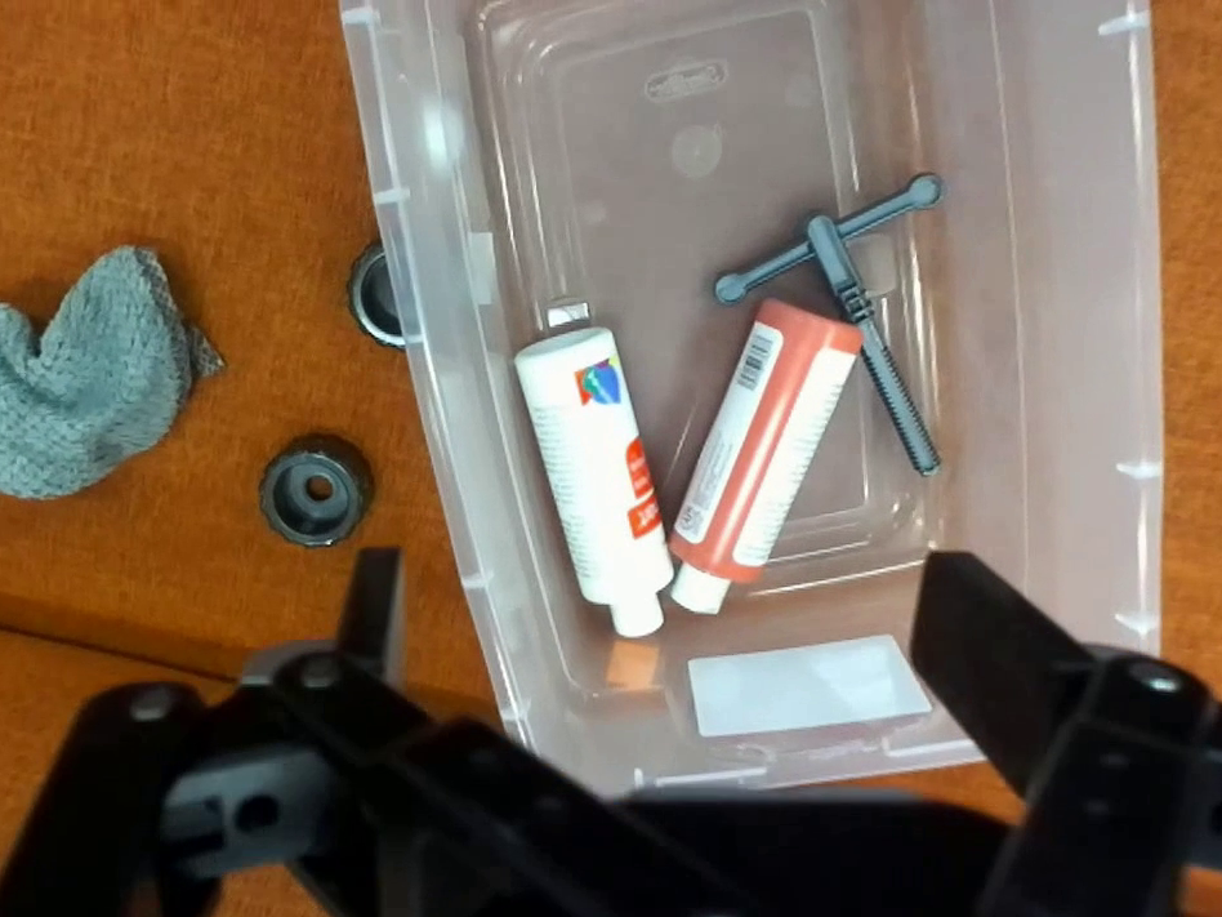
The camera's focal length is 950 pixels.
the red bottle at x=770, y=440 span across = 0.052 m.
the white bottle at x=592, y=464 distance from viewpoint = 0.489 m.
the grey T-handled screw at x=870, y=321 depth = 0.478 m.
